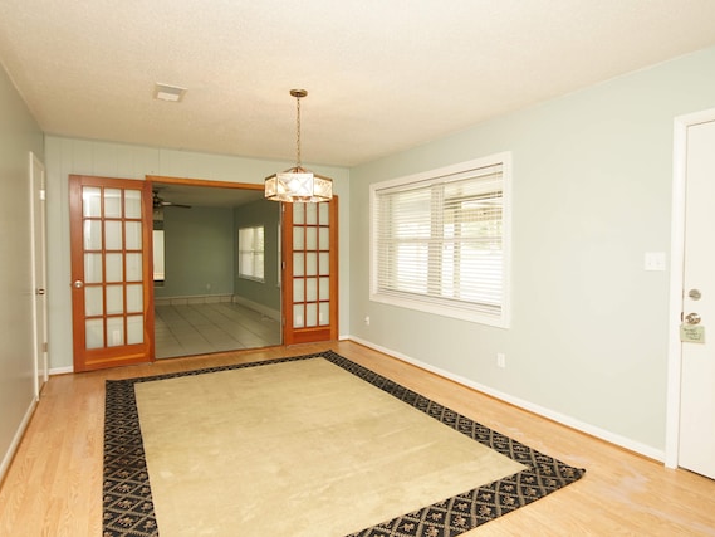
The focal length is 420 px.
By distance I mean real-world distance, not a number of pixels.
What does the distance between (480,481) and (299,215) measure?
4.27 meters

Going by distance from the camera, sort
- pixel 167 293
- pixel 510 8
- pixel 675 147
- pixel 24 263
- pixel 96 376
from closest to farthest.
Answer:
pixel 510 8, pixel 675 147, pixel 24 263, pixel 96 376, pixel 167 293

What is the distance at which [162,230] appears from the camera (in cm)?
988

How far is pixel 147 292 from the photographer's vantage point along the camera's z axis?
16.2ft

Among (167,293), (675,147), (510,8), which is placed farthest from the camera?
(167,293)

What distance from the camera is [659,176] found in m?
2.57

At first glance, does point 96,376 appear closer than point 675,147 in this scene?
No

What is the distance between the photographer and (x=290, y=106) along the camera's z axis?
3.47 m

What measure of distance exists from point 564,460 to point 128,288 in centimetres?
462

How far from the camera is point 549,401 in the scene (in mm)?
3258

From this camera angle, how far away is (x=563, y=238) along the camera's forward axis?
3167mm

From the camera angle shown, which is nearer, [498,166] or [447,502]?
[447,502]

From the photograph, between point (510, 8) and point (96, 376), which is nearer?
point (510, 8)

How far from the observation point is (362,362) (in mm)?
4926

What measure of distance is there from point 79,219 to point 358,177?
3.33m

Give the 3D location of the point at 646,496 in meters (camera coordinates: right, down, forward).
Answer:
(1.55, 1.22, 2.23)

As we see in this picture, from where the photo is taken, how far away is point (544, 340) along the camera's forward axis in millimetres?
3310

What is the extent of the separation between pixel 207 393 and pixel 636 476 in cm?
332

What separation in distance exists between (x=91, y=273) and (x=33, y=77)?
7.58 ft

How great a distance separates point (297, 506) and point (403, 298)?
10.2 ft

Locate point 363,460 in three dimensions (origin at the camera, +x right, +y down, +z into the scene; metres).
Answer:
(0.04, 1.19, 2.64)

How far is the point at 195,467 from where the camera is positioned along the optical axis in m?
2.57

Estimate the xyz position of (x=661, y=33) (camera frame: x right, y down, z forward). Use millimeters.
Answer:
(1618, -1249, 2210)
